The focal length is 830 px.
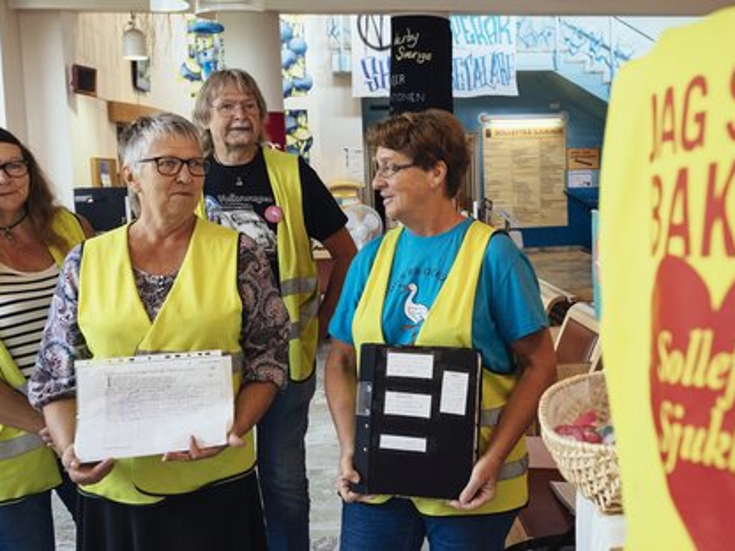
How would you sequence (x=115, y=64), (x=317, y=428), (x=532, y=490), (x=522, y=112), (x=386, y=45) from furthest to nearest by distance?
1. (x=522, y=112)
2. (x=386, y=45)
3. (x=115, y=64)
4. (x=317, y=428)
5. (x=532, y=490)

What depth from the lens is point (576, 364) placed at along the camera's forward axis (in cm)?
311

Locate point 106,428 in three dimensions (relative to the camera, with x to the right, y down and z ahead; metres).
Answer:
(-0.49, 0.29, 1.62)

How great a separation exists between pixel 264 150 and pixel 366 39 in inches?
390

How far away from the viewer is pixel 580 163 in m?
14.7

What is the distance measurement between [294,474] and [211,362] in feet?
3.00

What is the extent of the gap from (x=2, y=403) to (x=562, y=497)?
179 cm

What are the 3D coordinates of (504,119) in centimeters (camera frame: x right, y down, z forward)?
(238, -272, 1424)

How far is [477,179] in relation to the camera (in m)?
14.5

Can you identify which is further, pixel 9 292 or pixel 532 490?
pixel 532 490

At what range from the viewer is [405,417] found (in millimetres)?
1660

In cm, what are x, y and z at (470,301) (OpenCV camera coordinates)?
(21, 5, 165)

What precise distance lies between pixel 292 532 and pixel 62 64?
5573 mm

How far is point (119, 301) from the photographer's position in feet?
5.46

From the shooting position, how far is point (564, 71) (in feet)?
44.0

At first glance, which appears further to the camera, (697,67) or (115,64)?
(115,64)

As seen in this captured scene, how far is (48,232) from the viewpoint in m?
2.11

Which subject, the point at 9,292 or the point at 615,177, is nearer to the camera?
the point at 615,177

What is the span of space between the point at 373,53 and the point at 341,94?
2.55 feet

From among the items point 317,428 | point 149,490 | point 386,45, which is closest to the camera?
point 149,490

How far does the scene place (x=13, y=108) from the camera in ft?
21.9

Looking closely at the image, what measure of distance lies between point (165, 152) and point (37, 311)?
558mm

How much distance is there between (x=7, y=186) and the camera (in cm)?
202
